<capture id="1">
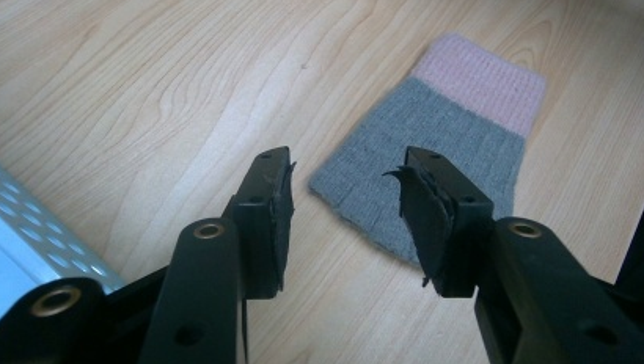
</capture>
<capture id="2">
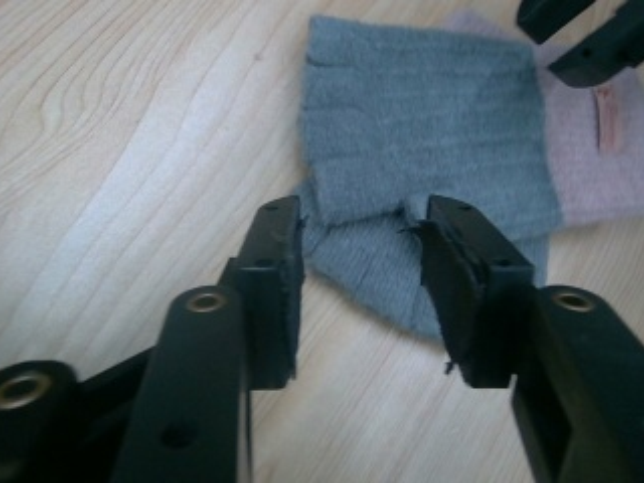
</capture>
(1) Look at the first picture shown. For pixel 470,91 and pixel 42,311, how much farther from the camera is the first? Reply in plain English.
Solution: Pixel 470,91 sits 16.3 cm further back.
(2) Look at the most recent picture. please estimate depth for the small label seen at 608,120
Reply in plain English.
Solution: That's 18.1 cm.
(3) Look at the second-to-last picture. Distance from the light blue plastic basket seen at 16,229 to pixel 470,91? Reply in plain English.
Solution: That's roughly 23.3 cm.
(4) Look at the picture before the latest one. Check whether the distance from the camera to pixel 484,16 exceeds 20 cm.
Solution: Yes
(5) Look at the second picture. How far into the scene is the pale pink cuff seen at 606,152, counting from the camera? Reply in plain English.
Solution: Depth: 18.0 cm.
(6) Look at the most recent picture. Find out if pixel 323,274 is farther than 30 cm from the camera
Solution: No
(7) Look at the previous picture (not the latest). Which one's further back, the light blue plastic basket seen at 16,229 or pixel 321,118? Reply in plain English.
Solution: The more distant is pixel 321,118.
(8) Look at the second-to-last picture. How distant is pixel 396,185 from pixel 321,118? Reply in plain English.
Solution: 6.4 cm or so.
